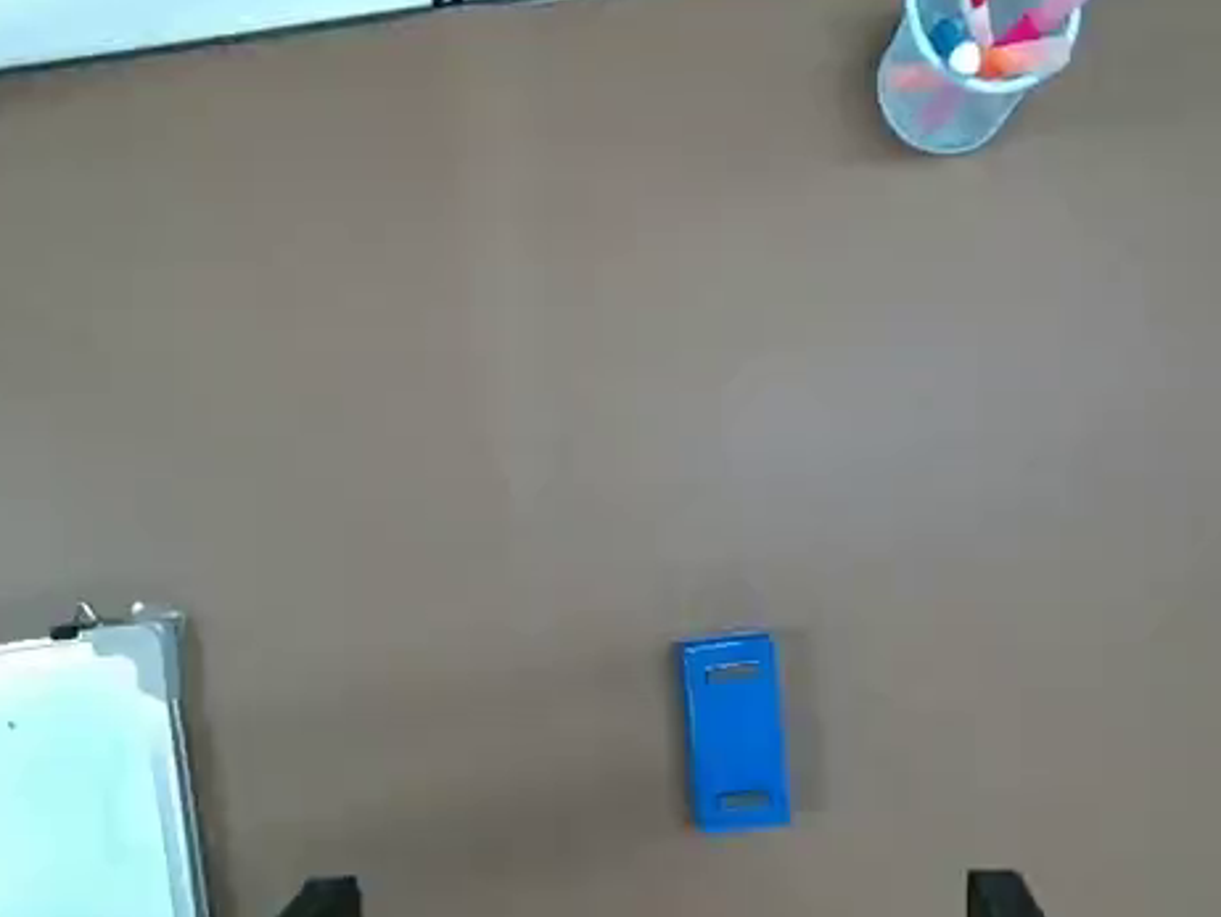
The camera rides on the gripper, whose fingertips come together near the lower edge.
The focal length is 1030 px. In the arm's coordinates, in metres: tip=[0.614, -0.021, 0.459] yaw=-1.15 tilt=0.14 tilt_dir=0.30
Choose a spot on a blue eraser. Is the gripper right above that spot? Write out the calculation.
Blue eraser: pixel (730, 675)
Spot straight below the gripper: (706, 633)
Offset right in the picture ≈ 0.014 m
Offset up in the picture ≈ -0.020 m
Picture right, in the arm's axes = (cos(yaw), sin(yaw)) = (cos(-1.15), sin(-1.15)) = (0.408, -0.913)
Picture up, in the arm's axes = (-sin(yaw), cos(yaw)) = (0.913, 0.408)
Move = offset right × picture right + offset up × picture up = 0.014 × (0.408, -0.913) + (-0.020) × (0.913, 0.408) = (-0.013, -0.021) m
New position = tip + move = (0.614, -0.021) + (-0.013, -0.021) = (0.601, -0.042) m
Distance to move = √((-0.013)² + (-0.021)²) = 0.025 m
Lined up (within 0.02 m)? 0.025 ≥ 0.02, so no
